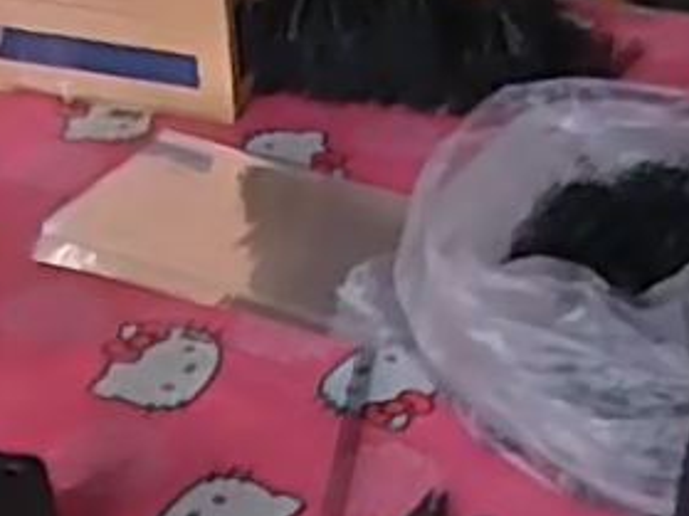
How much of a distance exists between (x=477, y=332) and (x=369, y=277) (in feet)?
0.592

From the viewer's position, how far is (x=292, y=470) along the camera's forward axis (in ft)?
2.727

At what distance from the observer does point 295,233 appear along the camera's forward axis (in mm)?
1357

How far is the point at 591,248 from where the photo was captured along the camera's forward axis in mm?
837

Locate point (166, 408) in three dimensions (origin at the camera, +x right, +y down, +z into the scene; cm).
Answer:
(-10.6, 9.3, 88.3)

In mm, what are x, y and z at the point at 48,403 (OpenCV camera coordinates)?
(-175, 89, 886)

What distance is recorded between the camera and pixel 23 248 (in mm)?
1029

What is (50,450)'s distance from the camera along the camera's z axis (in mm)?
848

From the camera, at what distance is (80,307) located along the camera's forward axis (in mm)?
968

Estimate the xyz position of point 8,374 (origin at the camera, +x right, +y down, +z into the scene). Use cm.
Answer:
(-20.2, 7.3, 91.0)

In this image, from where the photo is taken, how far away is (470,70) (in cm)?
120.2

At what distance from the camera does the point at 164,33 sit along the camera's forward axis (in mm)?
1167

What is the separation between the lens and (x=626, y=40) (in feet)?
4.230
